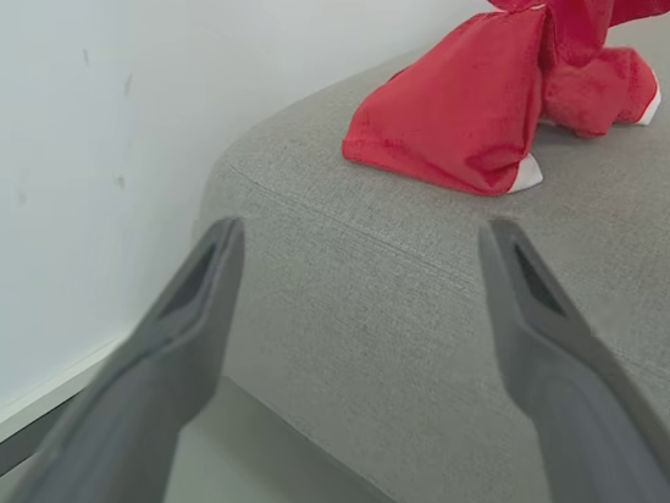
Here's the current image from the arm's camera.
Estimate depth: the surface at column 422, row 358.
39.3 cm

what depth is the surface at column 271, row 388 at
52.3 cm

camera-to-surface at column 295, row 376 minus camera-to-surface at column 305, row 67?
-23.5 cm

